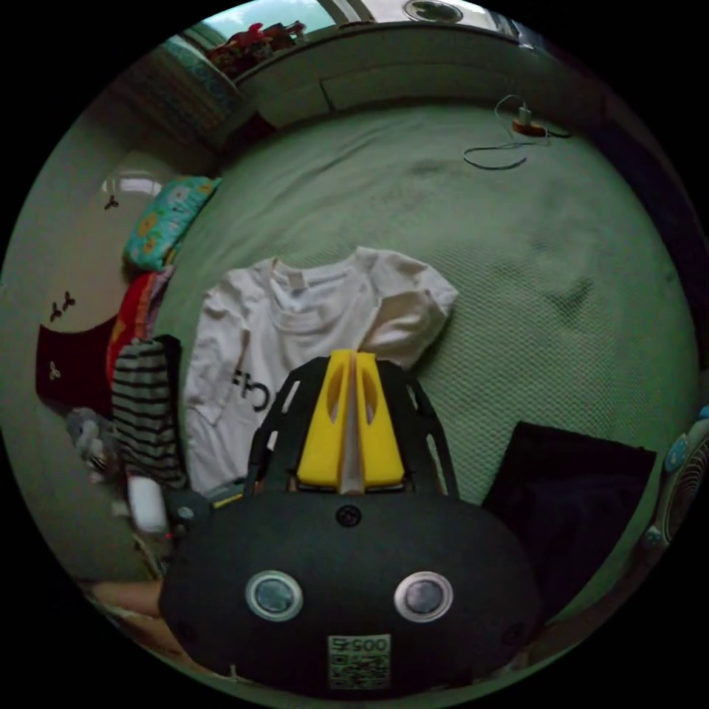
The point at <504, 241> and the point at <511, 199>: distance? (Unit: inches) Roughly 6 in
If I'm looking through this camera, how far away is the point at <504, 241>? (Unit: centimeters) Roughly 28 cm
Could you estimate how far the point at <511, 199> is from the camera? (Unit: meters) Roughly 0.29 m
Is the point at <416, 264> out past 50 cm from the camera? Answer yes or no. No
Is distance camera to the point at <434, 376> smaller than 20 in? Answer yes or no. Yes
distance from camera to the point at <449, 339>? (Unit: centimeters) Roughly 28 cm
